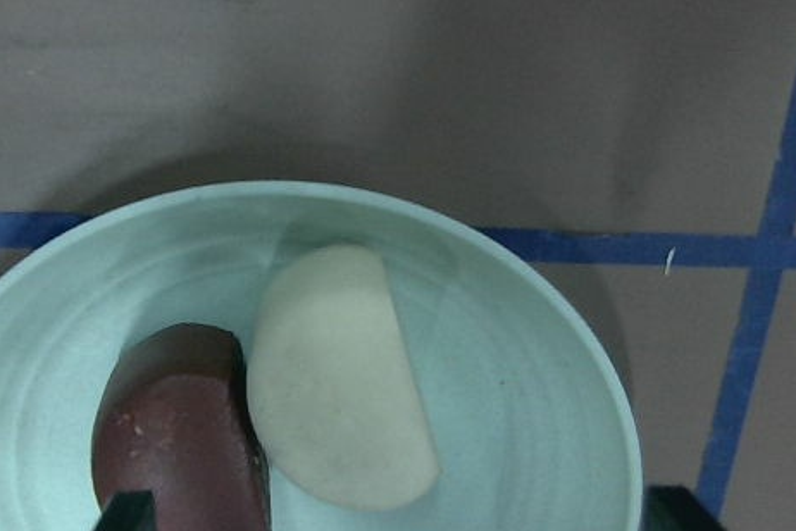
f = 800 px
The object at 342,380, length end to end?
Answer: Around 64 millimeters
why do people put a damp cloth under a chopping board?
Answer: to stop it slipping
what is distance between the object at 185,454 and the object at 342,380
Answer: Around 42 millimeters
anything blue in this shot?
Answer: yes, the tape lines
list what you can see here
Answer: A pale teal dish holding a dark reddish-brown object and a whitish piece with one straight edge, blue tape on a grey surface, and dark gripper tips at the bottom.
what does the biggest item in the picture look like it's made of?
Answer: It looks like it's made of plastic.
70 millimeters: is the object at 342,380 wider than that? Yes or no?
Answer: No
